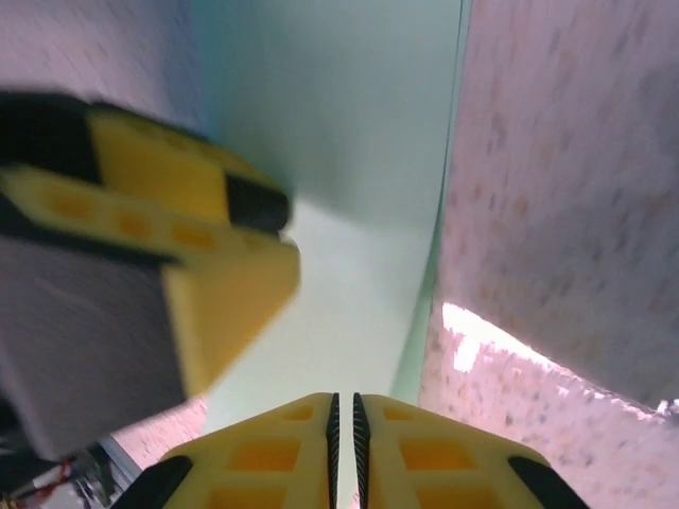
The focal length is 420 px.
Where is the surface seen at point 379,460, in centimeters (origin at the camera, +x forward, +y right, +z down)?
(6.1, 0.6, 3.0)

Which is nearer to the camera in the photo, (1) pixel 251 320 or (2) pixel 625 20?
(2) pixel 625 20

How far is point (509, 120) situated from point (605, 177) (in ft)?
0.074

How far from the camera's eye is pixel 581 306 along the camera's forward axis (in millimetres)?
91

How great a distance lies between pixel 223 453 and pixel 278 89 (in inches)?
4.17

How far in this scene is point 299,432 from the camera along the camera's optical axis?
0.231ft

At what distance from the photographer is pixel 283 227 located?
140 mm

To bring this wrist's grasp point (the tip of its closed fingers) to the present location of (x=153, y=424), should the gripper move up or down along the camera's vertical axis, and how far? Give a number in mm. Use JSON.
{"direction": "down", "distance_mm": 80}

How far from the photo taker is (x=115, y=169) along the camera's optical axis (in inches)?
4.76

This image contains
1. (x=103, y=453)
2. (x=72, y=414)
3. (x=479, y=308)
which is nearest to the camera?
(x=72, y=414)

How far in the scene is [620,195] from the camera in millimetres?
81

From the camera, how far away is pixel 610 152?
80 millimetres

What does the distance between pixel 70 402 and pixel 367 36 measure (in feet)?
0.354

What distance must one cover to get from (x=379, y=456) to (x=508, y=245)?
59 millimetres

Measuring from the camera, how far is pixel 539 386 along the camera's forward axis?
10.2 cm

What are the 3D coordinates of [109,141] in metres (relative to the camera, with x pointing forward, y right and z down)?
(0.117, -0.066, -0.033)

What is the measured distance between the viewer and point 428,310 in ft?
0.382

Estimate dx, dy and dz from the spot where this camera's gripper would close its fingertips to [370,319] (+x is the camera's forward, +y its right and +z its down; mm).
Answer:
(38, 8, -15)

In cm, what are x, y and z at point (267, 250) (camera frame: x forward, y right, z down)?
(9.7, -1.7, -0.2)

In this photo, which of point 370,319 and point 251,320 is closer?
point 251,320

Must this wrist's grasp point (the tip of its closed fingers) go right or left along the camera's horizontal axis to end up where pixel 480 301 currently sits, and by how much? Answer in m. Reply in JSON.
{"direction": "right", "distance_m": 0.034}

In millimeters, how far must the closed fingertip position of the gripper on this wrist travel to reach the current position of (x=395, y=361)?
40

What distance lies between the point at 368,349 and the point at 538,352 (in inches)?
2.08

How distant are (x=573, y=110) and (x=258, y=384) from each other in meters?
0.156

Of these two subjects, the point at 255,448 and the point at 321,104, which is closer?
the point at 255,448

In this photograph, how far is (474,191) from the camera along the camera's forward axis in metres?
0.099

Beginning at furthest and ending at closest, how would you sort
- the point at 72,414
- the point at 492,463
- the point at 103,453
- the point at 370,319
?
1. the point at 103,453
2. the point at 370,319
3. the point at 72,414
4. the point at 492,463
